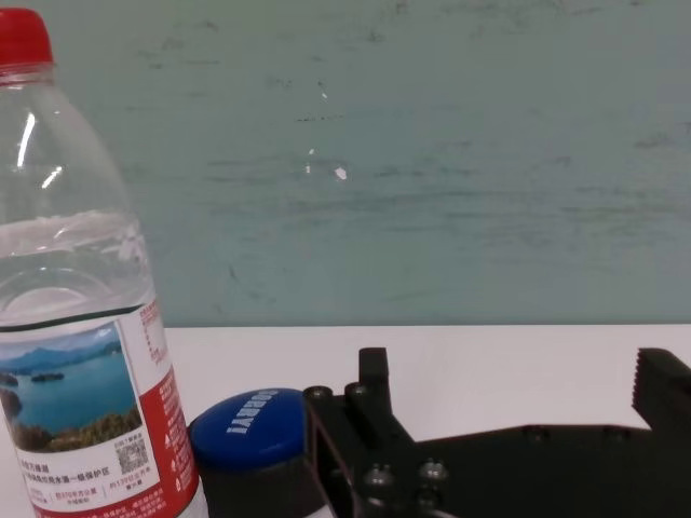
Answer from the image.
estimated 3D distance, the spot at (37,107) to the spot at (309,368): 11.3 inches.
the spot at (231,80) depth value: 19.5 inches.
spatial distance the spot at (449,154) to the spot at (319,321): 7.0 inches.
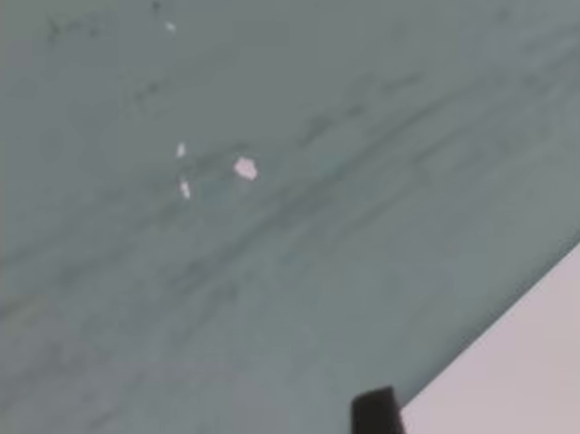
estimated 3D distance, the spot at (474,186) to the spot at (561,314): 2.7 inches.
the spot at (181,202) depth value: 14.8 inches.
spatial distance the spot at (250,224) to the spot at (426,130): 3.9 inches.
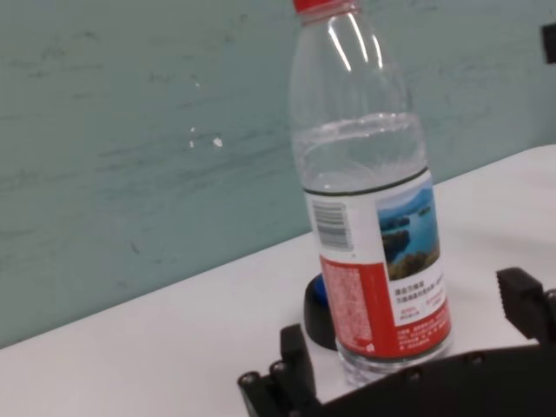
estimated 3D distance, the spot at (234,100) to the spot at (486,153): 14.0 inches.
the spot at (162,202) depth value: 20.1 inches.
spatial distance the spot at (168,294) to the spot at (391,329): 11.6 inches.
